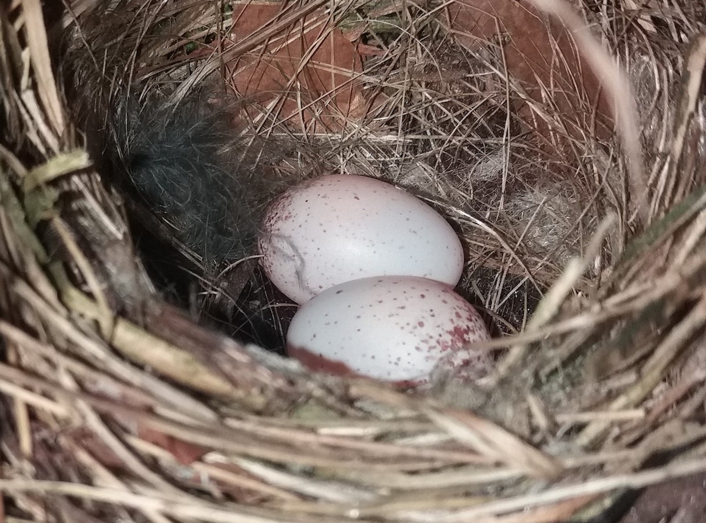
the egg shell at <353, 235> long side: 0.7 inches
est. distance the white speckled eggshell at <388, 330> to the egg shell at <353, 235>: 0.5 inches
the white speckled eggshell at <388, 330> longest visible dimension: 0.7 inches
